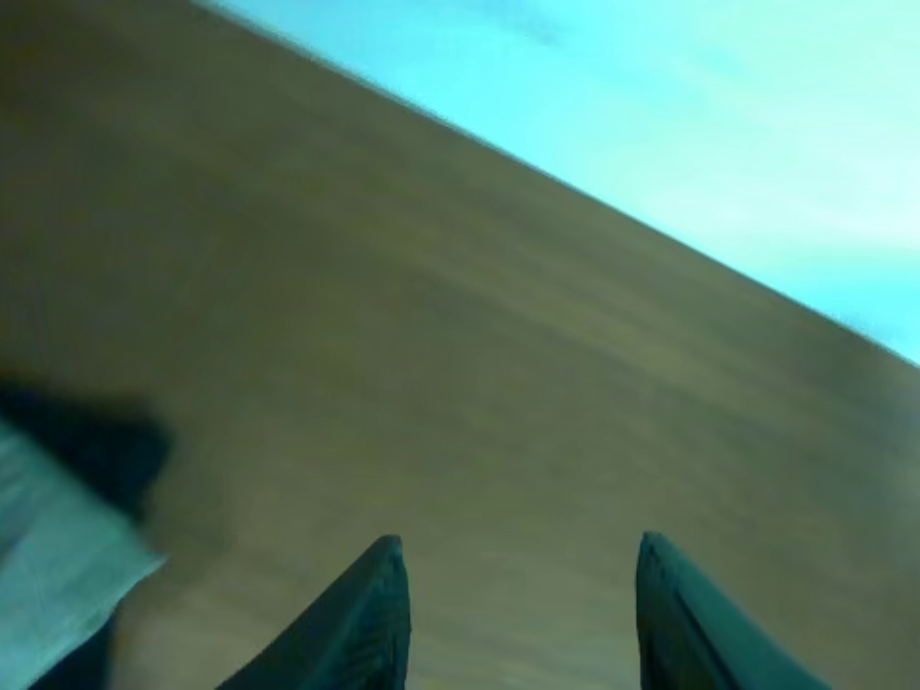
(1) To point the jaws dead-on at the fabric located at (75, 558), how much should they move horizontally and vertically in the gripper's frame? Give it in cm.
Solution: Move 23.0cm to the left and 16.3cm down.
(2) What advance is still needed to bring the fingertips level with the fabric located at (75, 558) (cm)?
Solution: The fabric located at (75, 558) is 16.3cm ahead.
